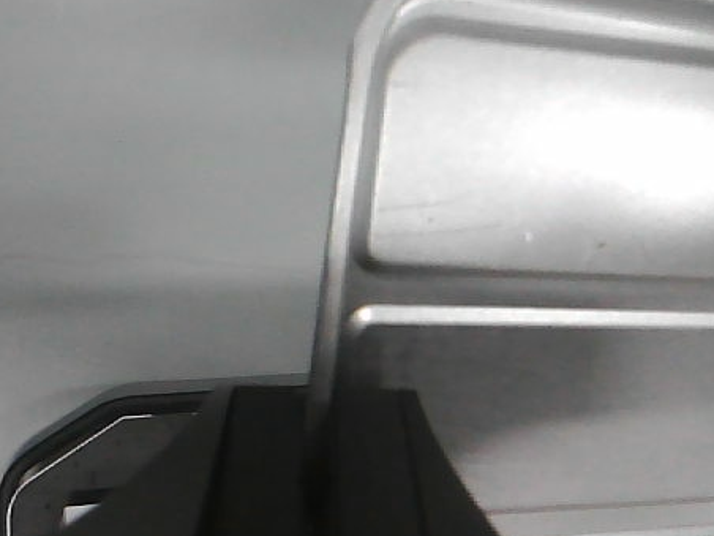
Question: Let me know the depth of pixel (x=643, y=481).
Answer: 172 mm

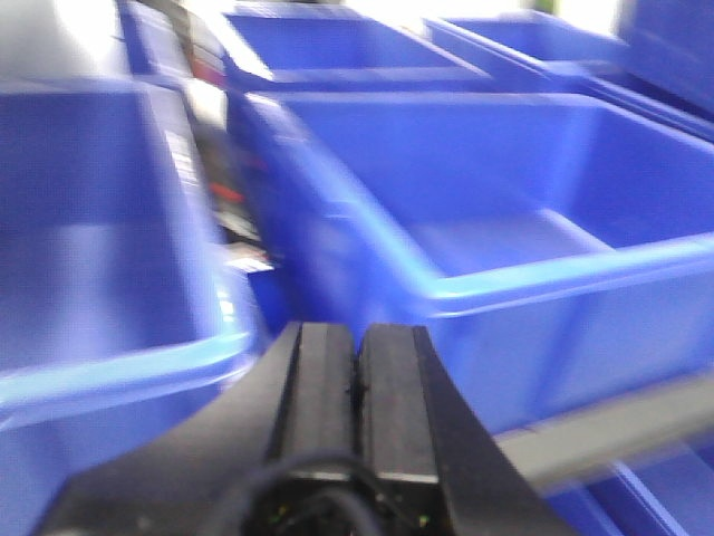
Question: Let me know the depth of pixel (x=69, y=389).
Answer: 244 mm

